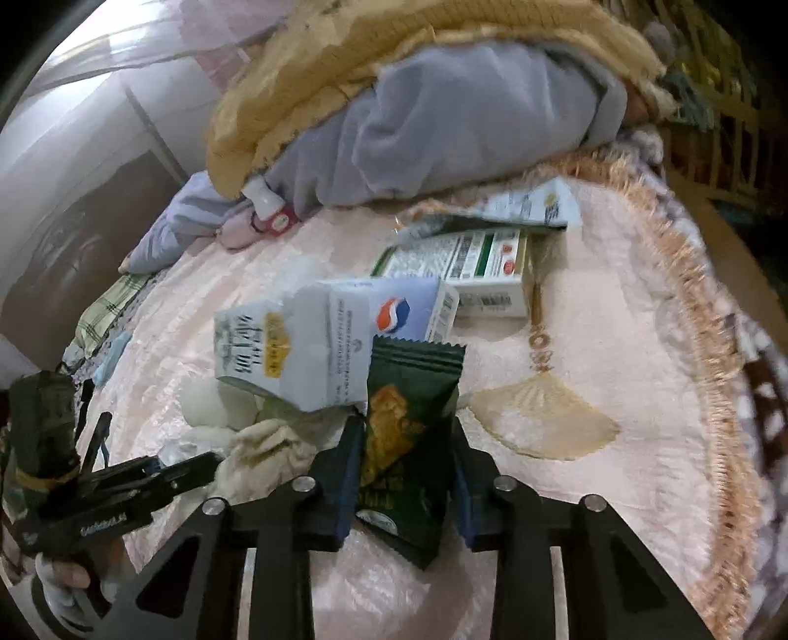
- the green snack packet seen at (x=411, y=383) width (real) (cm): 2.9
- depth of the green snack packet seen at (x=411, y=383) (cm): 9.1
